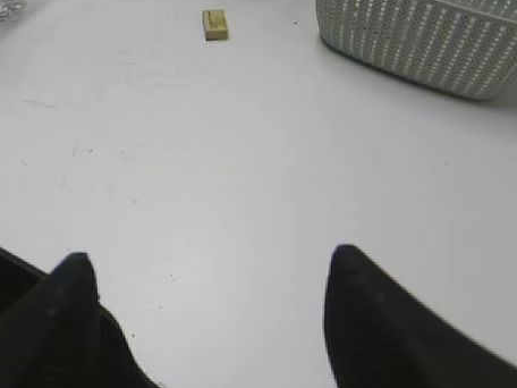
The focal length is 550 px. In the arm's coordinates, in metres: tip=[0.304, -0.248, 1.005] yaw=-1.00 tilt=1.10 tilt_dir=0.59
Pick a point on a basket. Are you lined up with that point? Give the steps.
Basket: pixel (450, 6)
Going straight down, the gripper lands: below the picture
Offset right in the picture ≈ 0.175 m
Offset up in the picture ≈ 0.294 m
Picture right, in the arm's axes = (cos(yaw), sin(yaw)) = (cos(-1.00), sin(-1.00)) = (0.540, -0.841)
Picture up, in the arm's axes = (-sin(yaw), cos(yaw)) = (0.841, 0.540)
Move = offset right × picture right + offset up × picture up = 0.175 × (0.540, -0.841) + 0.294 × (0.841, 0.540) = (0.342, 0.012) m
Target = tip + move = (0.304, -0.248) + (0.342, 0.012) = (0.646, -0.236) m
Distance to move = √(0.342² + 0.012²) = 0.342 m
Lined up (within 0.02 m)? 0.342 ≥ 0.02, so no
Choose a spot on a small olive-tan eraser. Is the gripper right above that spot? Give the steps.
Small olive-tan eraser: pixel (213, 17)
Going straight down, the gripper lands: below the picture
Offset right in the picture ≈ 0.000 m
Offset up in the picture ≈ 0.387 m
Picture right, in the arm's axes = (cos(yaw), sin(yaw)) = (cos(-1.00), sin(-1.00)) = (0.540, -0.841)
Picture up, in the arm's axes = (-sin(yaw), cos(yaw)) = (0.841, 0.540)
Move = offset right × picture right + offset up × picture up = 0.000 × (0.540, -0.841) + 0.387 × (0.841, 0.540) = (0.325, 0.209) m
Target = tip + move = (0.304, -0.248) + (0.325, 0.209) = (0.629, -0.039) m
Distance to move = √(0.325² + 0.209²) = 0.386 m
Lined up (within 0.02 m)? 0.386 ≥ 0.02, so no
